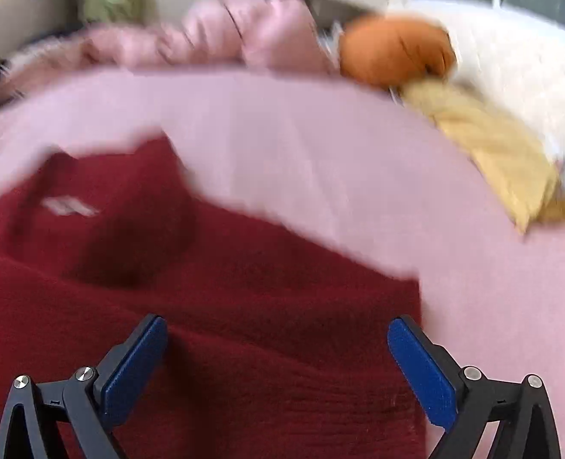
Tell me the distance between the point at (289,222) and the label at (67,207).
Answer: roughly 19.4 centimetres
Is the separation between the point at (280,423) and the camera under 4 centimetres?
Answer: no
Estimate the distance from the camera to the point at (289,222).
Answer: The point at (289,222) sits about 20.4 centimetres away.
